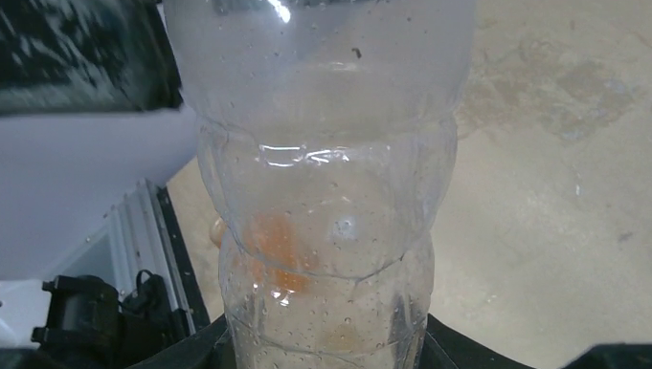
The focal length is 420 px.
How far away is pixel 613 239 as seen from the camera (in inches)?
12.51

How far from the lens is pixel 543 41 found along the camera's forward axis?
443 mm

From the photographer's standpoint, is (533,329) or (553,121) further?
(553,121)

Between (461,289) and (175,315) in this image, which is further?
(175,315)

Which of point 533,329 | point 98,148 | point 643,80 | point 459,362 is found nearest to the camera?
point 459,362

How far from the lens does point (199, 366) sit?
0.08 meters

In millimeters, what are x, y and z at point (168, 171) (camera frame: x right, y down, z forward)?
(-261, -21, 696)

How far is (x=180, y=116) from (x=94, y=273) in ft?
0.92

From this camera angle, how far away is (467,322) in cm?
34.1

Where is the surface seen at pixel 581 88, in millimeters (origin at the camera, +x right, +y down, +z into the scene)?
(244, -92, 394)

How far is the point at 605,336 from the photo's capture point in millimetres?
289

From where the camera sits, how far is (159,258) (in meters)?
0.58

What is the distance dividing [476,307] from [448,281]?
33mm

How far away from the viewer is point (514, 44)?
45.9cm

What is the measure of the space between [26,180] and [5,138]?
0.07 meters

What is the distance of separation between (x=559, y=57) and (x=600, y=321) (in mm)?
266

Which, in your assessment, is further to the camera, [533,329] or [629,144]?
[629,144]

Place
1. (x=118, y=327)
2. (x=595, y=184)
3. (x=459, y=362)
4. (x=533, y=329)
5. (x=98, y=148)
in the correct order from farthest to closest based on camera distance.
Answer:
(x=98, y=148) → (x=118, y=327) → (x=595, y=184) → (x=533, y=329) → (x=459, y=362)

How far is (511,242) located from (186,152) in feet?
1.73

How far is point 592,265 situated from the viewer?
317mm

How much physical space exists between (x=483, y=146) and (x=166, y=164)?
1.652ft

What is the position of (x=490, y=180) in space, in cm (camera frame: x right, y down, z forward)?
(15.7, -0.4, 39.4)

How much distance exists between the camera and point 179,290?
546mm
